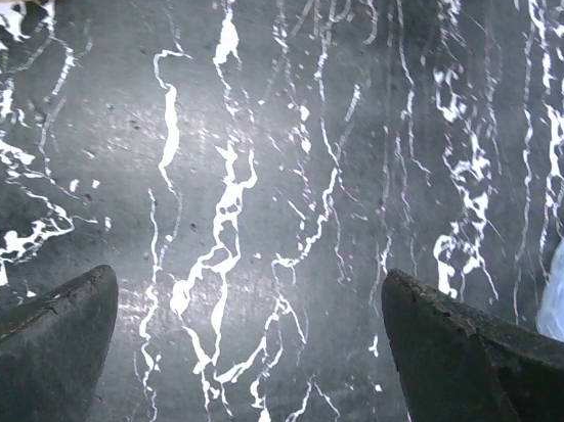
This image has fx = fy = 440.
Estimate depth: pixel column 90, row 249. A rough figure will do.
The depth is 25 centimetres.
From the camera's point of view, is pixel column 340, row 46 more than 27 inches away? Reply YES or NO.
NO
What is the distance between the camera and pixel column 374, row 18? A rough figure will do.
33 centimetres, roughly.
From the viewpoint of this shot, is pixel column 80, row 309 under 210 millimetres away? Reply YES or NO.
YES
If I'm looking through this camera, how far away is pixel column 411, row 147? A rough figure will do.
The camera is 35 centimetres from pixel column 411, row 147.
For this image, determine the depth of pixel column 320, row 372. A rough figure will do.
Estimated at 32 centimetres.
